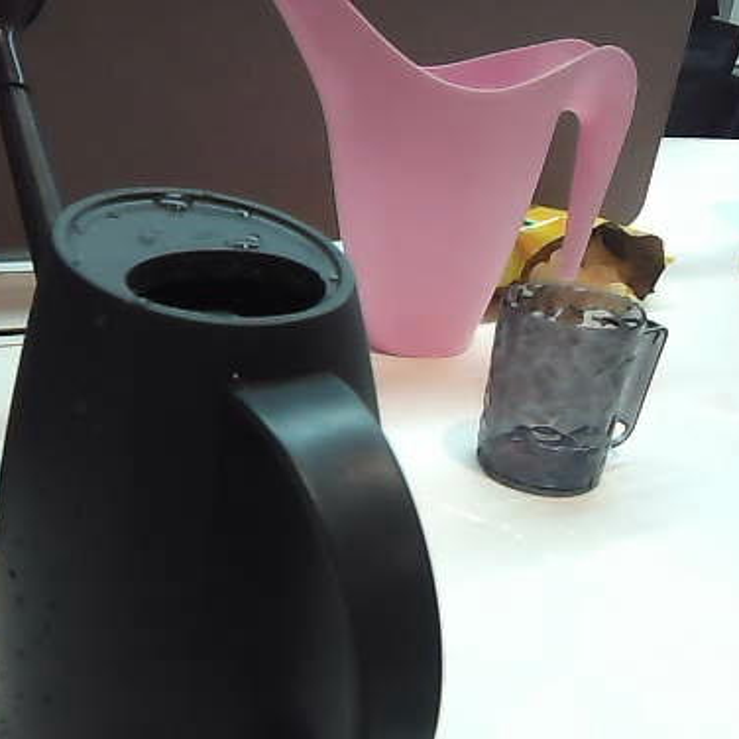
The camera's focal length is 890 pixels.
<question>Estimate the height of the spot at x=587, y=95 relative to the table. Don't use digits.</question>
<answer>seven inches</answer>
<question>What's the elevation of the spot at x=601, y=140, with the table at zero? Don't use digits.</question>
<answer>six inches</answer>
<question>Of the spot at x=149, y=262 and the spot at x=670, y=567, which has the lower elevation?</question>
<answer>the spot at x=670, y=567</answer>
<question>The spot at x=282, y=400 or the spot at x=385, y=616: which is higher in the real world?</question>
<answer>the spot at x=282, y=400</answer>
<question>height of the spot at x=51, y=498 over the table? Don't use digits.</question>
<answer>four inches</answer>
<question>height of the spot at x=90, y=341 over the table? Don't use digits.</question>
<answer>six inches</answer>
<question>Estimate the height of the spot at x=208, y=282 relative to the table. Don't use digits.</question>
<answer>six inches</answer>
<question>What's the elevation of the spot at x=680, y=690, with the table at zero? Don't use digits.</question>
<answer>zero inches</answer>
